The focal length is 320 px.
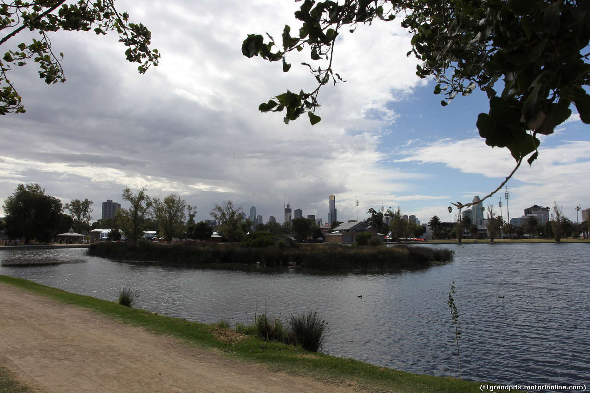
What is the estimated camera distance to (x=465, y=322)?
37.3 feet

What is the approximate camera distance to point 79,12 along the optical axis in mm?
5461

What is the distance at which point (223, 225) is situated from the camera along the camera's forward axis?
211 ft

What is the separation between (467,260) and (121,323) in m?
37.9

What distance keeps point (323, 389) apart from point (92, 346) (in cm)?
483

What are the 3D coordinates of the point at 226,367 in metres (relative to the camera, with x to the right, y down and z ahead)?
(-1.22, 3.05, 5.70)

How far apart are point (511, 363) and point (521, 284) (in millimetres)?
14416

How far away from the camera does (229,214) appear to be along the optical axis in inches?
2544

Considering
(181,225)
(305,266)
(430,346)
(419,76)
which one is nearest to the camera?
(419,76)

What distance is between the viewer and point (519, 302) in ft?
48.6

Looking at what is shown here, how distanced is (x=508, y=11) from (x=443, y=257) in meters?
38.8

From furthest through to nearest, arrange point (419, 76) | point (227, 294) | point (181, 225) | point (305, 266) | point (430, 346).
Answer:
point (181, 225) > point (305, 266) > point (227, 294) > point (430, 346) > point (419, 76)

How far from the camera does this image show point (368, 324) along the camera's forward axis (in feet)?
36.1

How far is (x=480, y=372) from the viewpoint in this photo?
746 cm

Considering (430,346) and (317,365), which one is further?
(430,346)

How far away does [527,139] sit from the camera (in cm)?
131

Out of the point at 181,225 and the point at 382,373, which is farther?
the point at 181,225

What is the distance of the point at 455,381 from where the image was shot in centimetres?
587

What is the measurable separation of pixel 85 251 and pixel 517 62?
208 ft

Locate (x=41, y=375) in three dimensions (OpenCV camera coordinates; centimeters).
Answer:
(-401, 282, 506)

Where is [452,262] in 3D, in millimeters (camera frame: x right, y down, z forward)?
(16999, 7147, 34500)

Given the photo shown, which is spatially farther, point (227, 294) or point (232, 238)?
point (232, 238)

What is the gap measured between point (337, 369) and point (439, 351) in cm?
433
